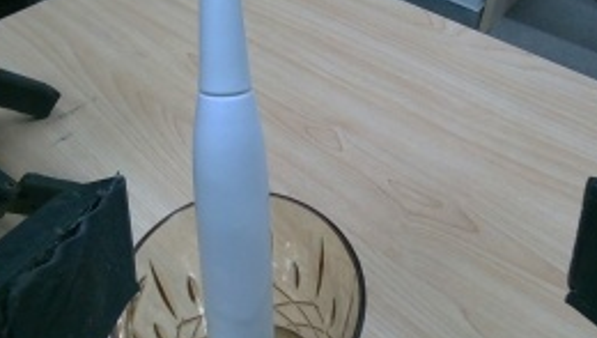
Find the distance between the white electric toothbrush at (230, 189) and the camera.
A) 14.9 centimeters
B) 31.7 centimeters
A
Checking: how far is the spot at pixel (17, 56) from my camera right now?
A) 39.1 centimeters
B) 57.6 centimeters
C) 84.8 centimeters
A
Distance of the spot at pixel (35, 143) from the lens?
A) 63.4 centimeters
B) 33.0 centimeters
B
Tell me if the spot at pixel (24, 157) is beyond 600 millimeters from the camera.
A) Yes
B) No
B
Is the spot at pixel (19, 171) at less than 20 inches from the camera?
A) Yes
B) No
A
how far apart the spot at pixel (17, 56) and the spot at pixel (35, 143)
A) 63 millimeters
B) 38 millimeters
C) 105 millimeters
C
